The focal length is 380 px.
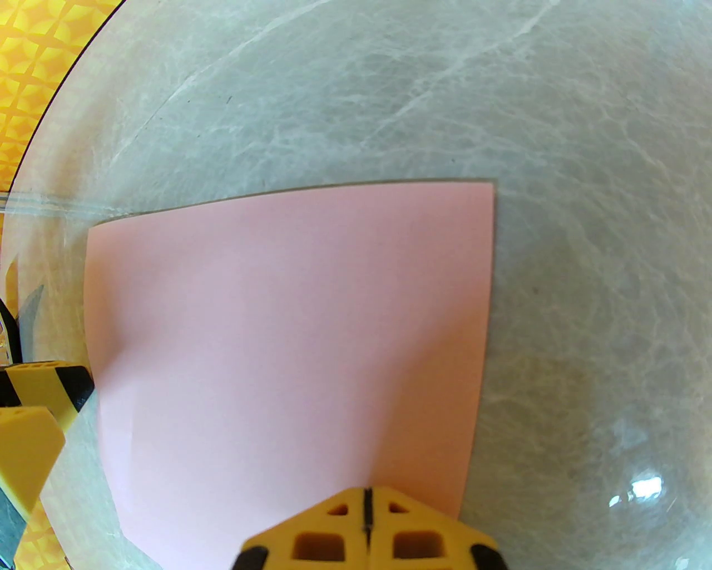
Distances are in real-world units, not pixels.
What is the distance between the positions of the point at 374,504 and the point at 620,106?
111 millimetres

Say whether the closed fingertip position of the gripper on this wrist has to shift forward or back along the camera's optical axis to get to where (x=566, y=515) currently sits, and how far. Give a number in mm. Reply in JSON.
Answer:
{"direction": "back", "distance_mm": 20}

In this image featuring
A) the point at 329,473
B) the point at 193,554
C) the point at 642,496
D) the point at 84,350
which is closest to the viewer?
the point at 642,496

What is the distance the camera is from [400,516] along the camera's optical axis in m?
0.073

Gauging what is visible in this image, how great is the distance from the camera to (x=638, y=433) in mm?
62

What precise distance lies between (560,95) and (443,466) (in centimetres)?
9.4

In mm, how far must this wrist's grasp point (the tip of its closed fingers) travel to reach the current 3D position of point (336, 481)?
11

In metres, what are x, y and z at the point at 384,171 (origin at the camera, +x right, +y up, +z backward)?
(0.005, 0.033, -0.088)

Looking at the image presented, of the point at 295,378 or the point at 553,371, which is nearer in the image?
the point at 553,371

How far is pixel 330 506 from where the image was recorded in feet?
0.249

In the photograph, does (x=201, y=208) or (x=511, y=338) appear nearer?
(x=511, y=338)

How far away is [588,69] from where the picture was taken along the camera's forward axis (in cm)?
6.3

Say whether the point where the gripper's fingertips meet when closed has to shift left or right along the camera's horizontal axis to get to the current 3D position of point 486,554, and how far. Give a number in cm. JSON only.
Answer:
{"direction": "right", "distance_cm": 2.2}

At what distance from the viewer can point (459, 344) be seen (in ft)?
0.267

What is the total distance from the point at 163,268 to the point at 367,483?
0.106 m

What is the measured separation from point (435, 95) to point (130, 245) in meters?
0.138

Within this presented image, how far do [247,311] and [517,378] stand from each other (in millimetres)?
77

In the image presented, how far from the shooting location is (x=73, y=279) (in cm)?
17.7

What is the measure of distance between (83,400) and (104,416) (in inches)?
0.65

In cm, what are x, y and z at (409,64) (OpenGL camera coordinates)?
(1.2, 6.5, -8.3)

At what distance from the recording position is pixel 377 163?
0.290 feet

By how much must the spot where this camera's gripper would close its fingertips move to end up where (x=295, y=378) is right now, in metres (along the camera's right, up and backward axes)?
(-0.021, 0.029, -0.011)

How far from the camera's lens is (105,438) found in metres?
0.165

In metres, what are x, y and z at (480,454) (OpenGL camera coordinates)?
(0.028, -0.034, -0.079)

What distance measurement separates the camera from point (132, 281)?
0.139 m

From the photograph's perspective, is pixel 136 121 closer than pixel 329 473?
No

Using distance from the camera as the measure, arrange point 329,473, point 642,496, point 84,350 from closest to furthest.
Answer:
point 642,496 → point 329,473 → point 84,350
